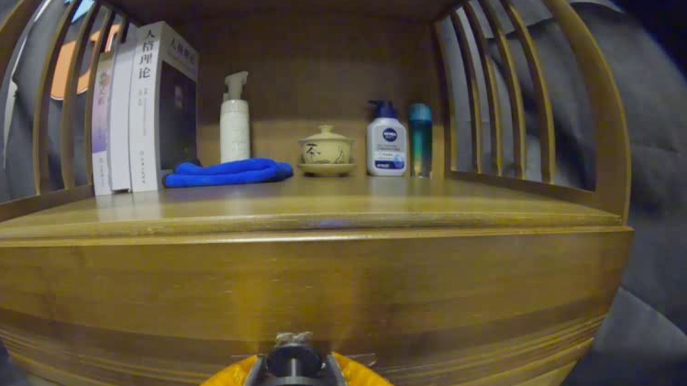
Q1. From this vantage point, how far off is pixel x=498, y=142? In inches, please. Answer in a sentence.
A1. That's 14 inches.

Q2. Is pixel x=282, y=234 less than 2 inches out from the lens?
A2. No.

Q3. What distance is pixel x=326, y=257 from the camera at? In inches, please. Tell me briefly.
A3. 5 inches, roughly.

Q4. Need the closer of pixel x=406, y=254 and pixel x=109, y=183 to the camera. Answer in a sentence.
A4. Pixel x=406, y=254 is closer to the camera.

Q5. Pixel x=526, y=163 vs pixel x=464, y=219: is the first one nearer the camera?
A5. No.

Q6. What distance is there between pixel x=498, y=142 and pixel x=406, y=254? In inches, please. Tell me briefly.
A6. Approximately 13 inches.

